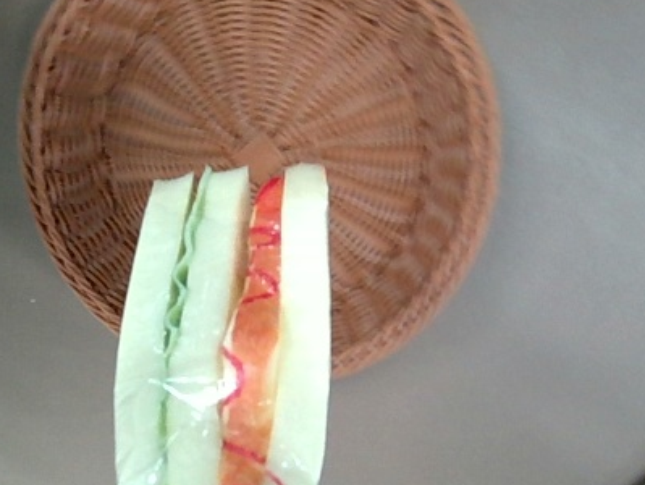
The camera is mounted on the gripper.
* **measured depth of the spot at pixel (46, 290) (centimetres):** 47
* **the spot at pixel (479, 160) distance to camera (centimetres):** 37
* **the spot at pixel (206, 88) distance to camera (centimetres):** 41
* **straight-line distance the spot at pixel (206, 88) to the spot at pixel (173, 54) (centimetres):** 3
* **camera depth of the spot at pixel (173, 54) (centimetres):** 41
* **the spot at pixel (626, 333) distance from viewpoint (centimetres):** 45
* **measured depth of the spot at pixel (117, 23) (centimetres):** 39
